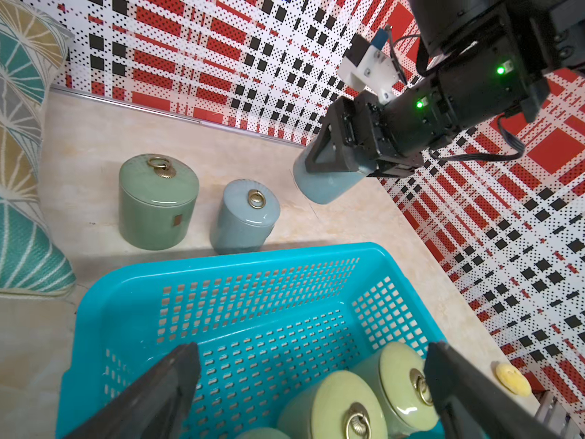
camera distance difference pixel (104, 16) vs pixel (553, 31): 28 cm
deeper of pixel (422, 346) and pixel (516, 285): pixel (516, 285)
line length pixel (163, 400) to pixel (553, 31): 27 cm
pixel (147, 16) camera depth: 44 cm
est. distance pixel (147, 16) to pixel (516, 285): 94 cm
